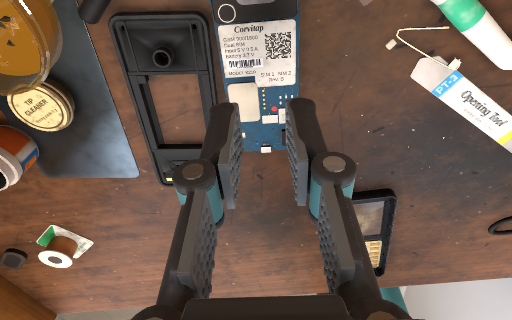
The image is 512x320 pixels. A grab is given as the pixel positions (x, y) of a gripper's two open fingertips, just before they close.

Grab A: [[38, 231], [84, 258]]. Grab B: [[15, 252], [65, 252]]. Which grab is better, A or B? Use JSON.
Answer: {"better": "A", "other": "finger_hits_object"}

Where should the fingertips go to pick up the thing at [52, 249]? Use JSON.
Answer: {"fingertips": [[38, 245], [89, 245]]}

